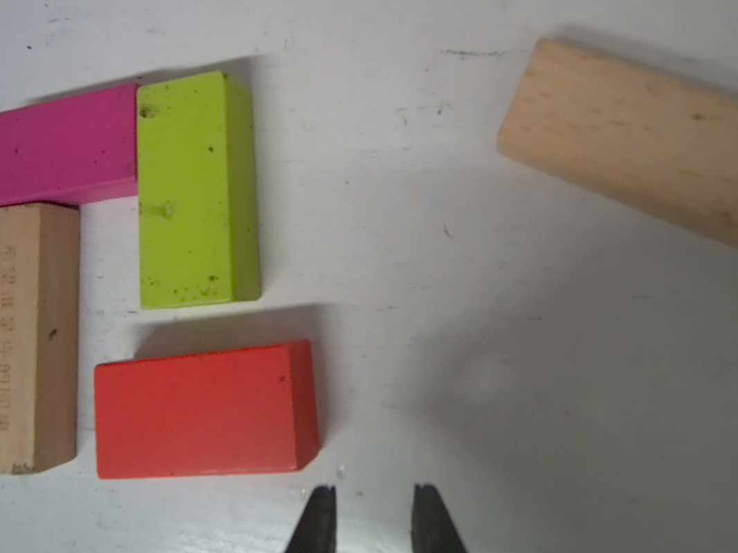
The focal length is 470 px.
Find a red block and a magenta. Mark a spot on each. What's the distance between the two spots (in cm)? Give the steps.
Red block: pixel (205, 410), depth: about 12.2 cm
Magenta: pixel (58, 147), depth: about 14.2 cm
Gap in the image plane: about 8.6 cm
Depth gap = 14.2 - 12.2 = 2.0 cm
Distance = sqrt(gap in the image plane^2 + depth gap^2) = sqrt(8.6^2 + 2.0^2) = 8.8 cm
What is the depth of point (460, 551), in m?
0.076
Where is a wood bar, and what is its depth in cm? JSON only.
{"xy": [24, 338], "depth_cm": 13.9}
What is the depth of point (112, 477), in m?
0.128
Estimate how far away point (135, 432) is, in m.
0.127
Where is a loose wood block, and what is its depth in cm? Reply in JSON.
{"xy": [701, 158], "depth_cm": 10.1}
